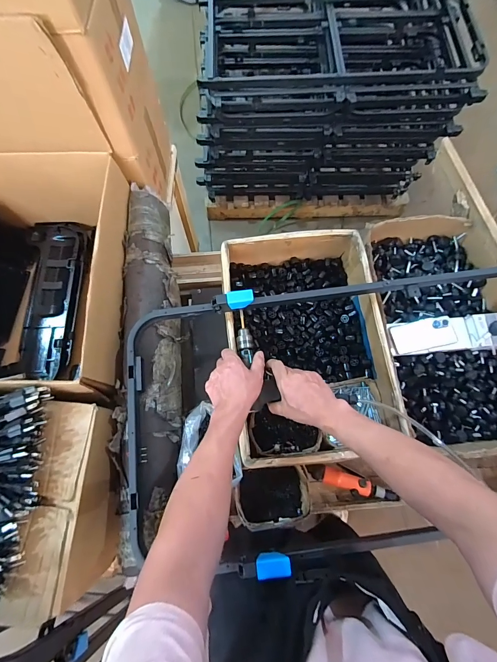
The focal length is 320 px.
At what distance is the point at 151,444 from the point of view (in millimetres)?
645

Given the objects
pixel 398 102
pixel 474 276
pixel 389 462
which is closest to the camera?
pixel 389 462

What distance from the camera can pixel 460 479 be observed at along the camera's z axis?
40.5 centimetres

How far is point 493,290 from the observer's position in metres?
0.83

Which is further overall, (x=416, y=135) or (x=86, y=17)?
(x=416, y=135)

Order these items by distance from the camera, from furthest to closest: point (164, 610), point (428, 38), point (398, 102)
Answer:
point (398, 102)
point (428, 38)
point (164, 610)

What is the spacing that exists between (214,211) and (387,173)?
0.92 m

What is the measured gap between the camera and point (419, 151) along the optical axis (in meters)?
1.50

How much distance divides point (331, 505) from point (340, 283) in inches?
22.56

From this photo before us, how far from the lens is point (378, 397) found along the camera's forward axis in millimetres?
770

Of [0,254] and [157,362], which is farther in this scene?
[0,254]

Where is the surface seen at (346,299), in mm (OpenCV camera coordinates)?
(271, -88, 889)

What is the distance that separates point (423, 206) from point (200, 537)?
207.3cm

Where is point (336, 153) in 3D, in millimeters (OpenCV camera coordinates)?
(495, -1001, 1813)

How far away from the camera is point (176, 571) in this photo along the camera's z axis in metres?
0.37

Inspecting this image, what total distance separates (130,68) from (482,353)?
1.08 m

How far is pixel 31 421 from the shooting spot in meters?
0.56

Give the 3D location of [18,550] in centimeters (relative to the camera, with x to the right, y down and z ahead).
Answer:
(-38.6, 37.0, 54.1)

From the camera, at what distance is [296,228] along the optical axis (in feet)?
6.07

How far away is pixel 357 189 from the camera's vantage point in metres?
1.70

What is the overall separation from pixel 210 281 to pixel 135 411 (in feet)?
1.58

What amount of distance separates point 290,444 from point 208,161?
1337mm

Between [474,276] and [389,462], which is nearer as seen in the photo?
[389,462]
